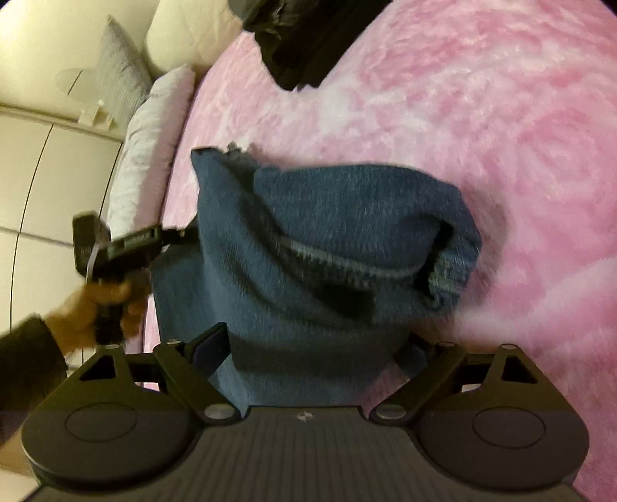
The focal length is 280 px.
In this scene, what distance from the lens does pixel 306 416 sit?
0.189 feet

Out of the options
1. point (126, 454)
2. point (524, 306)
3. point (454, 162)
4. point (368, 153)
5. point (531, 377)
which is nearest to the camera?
point (126, 454)

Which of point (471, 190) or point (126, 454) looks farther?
point (471, 190)

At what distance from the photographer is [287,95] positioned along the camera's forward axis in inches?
10.83

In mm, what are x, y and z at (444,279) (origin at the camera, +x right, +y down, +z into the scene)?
(56, 4, 105)

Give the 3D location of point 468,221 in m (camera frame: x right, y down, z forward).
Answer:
(0.064, -0.018, 0.097)

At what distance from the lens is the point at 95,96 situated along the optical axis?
28.54 inches

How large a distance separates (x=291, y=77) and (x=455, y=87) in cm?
17.8

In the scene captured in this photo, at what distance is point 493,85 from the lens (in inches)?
4.36

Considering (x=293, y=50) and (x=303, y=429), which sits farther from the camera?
(x=293, y=50)

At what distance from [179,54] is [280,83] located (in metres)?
0.621

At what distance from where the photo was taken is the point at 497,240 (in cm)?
11.2

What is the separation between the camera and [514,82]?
0.328 feet

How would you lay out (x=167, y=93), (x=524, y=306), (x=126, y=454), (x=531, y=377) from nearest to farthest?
1. (x=126, y=454)
2. (x=531, y=377)
3. (x=524, y=306)
4. (x=167, y=93)

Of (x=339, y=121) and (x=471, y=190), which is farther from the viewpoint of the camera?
(x=339, y=121)

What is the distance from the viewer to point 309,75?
23.8 centimetres

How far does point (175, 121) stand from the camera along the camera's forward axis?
0.719 meters

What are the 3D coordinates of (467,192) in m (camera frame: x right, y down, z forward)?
(0.084, -0.039, 0.126)

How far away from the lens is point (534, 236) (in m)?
0.097

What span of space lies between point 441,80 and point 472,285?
0.129m

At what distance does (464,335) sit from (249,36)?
2.090 ft

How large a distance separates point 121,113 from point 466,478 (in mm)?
1214

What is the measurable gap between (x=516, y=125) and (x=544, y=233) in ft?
0.193
